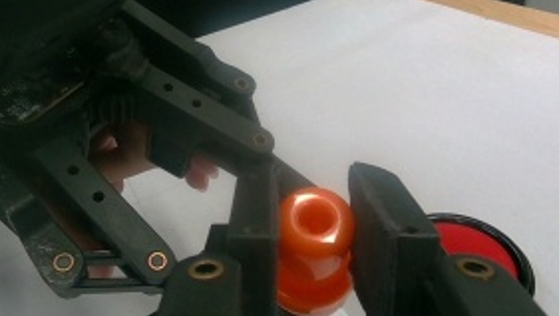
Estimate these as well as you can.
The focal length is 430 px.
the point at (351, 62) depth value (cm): 41.3
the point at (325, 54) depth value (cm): 43.3
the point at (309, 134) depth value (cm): 32.7
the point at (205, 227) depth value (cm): 26.2
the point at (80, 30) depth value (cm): 11.0
